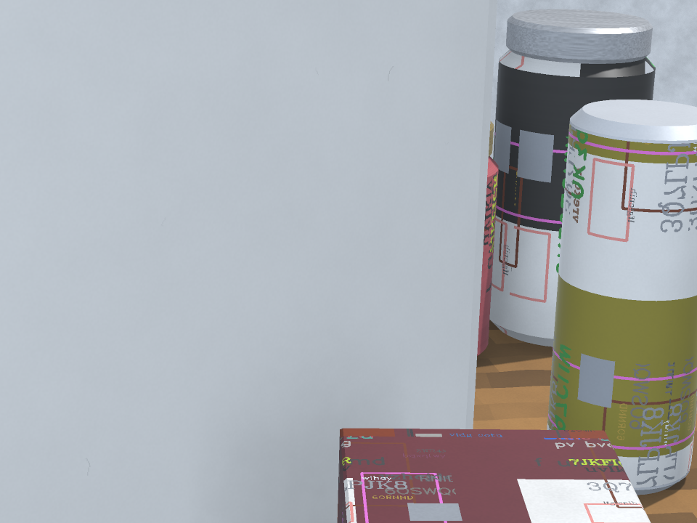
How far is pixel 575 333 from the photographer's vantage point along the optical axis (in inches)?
19.98

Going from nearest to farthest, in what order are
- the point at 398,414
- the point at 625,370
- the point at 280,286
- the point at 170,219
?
1. the point at 170,219
2. the point at 280,286
3. the point at 398,414
4. the point at 625,370

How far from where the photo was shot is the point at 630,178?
481mm

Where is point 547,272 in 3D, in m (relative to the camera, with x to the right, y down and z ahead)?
(0.088, 0.005, 0.644)

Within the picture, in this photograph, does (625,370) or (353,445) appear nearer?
(353,445)

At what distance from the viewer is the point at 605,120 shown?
0.485 meters

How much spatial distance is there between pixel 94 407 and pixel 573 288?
205mm

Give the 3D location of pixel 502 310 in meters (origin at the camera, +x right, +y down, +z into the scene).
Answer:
(0.070, 0.022, 0.663)

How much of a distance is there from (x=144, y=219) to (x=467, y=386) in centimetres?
14.0

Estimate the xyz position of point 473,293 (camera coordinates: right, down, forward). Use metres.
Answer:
(0.038, 0.010, 0.444)

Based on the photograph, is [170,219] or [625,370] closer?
[170,219]

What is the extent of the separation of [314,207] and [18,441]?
99 mm

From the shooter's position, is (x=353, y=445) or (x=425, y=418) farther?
(x=425, y=418)

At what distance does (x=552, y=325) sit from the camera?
2.133 ft

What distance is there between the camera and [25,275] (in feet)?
1.104

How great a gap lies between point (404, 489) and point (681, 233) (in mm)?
176

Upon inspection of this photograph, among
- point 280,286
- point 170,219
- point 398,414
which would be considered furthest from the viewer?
point 398,414

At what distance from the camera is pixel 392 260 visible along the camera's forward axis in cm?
41.3

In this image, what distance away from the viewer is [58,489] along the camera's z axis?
0.358m

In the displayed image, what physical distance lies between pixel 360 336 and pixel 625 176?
0.123 metres

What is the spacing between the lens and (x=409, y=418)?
0.434m

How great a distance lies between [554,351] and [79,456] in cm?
21.7

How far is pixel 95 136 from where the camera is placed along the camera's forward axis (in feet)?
1.114
